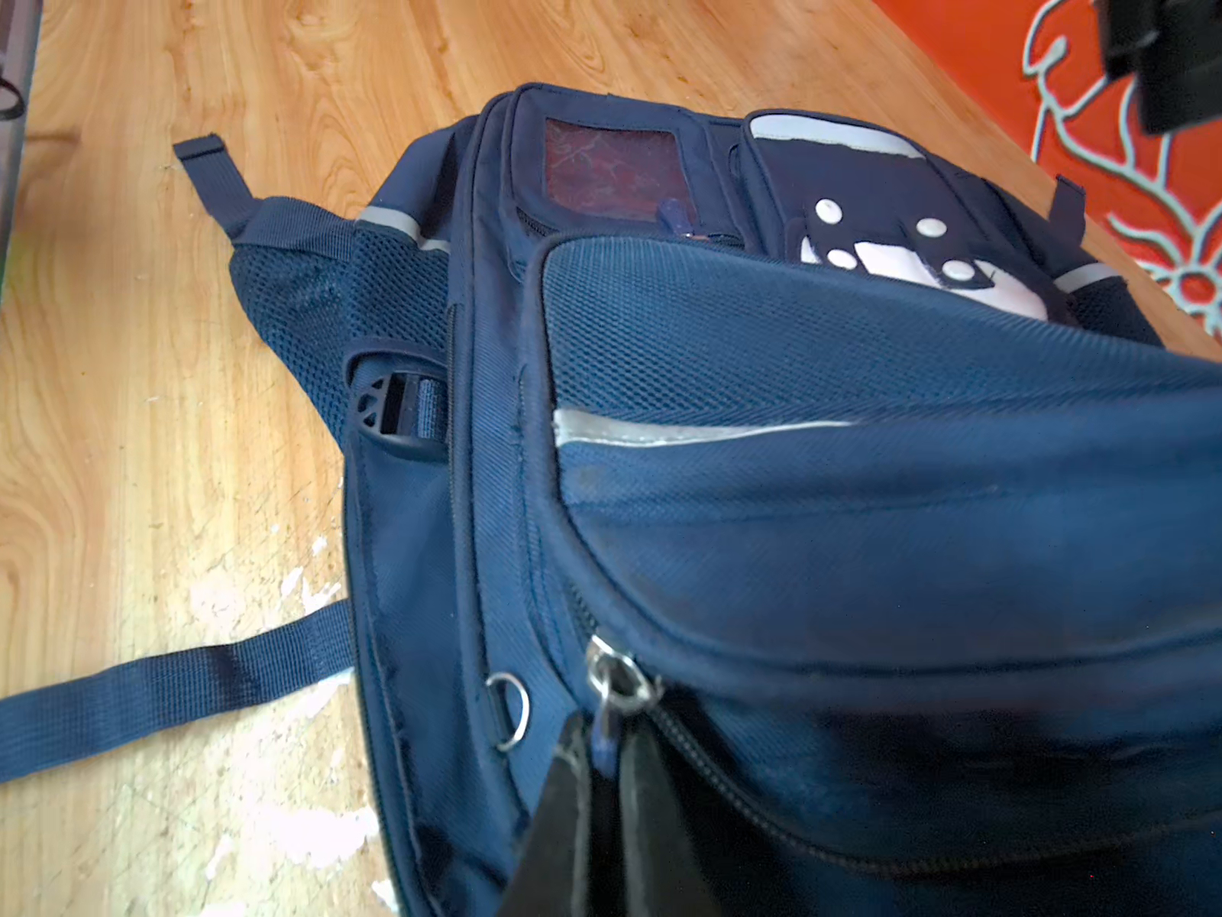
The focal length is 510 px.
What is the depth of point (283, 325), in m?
0.243
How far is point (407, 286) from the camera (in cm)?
23.1
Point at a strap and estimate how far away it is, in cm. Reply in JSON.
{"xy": [45, 730], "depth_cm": 17.6}
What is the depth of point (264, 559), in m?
0.217
